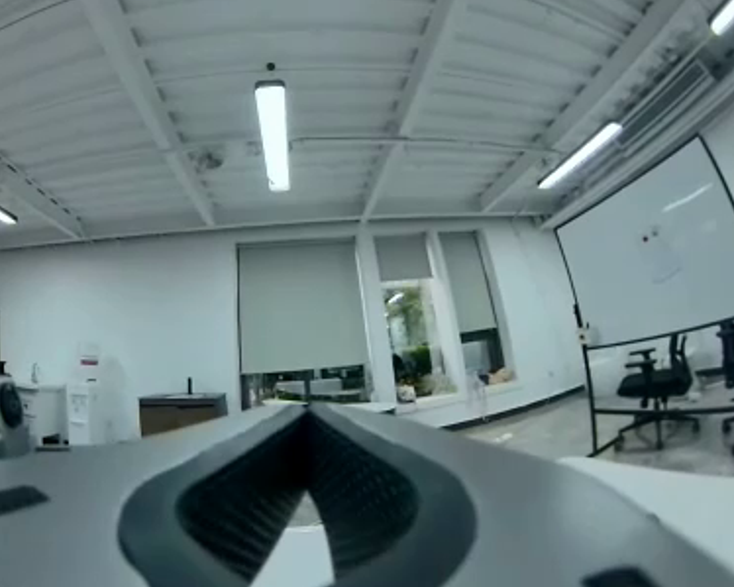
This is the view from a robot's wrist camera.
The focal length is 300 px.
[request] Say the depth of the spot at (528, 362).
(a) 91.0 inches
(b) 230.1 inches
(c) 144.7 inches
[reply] (c)
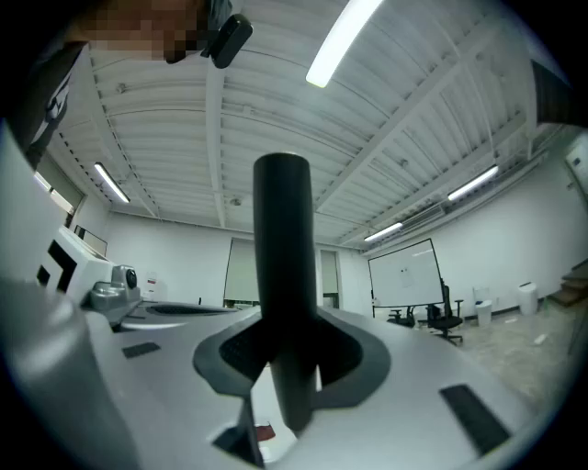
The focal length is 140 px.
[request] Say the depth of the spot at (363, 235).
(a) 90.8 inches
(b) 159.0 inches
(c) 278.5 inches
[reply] (b)
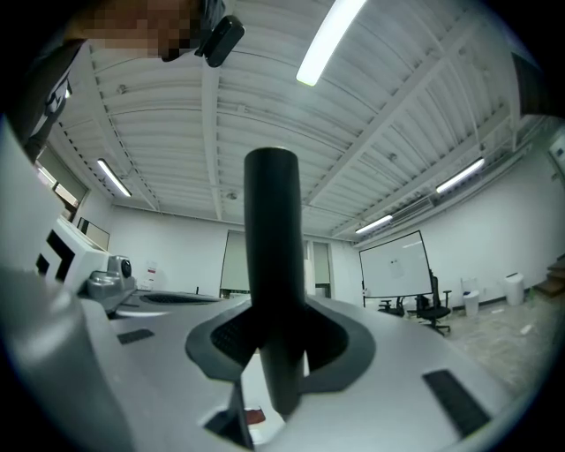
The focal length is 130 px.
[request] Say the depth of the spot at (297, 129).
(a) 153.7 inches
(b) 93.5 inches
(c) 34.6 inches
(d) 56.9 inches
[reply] (d)
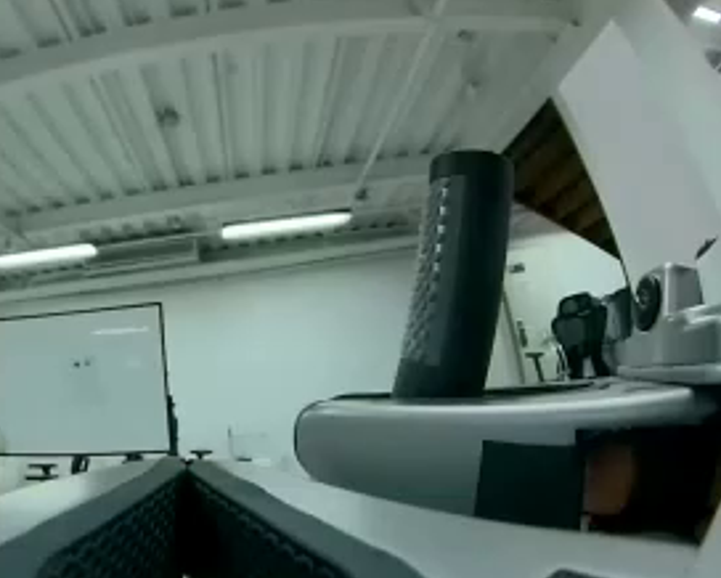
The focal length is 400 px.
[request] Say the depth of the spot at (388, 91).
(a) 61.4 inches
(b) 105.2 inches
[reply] (b)
